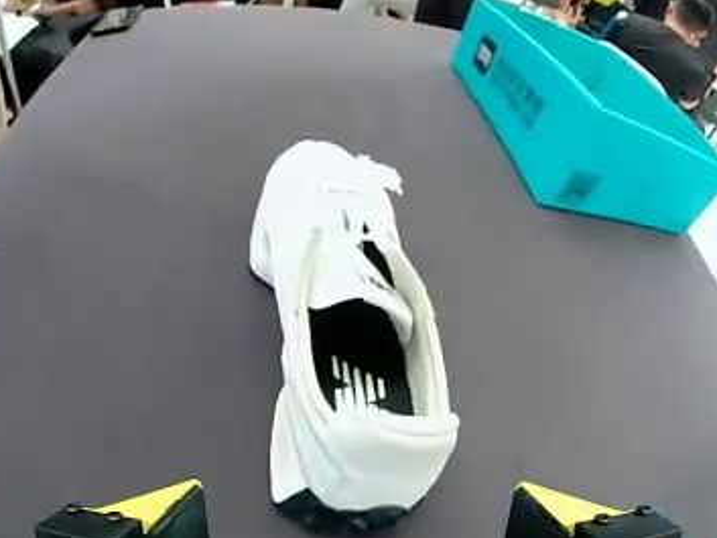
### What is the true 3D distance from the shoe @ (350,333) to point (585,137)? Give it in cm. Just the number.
32.1

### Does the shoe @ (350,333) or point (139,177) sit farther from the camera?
point (139,177)

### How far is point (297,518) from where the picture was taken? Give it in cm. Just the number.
21.3

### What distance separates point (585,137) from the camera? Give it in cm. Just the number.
37.8

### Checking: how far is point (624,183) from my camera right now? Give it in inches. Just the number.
16.8

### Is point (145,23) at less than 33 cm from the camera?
No

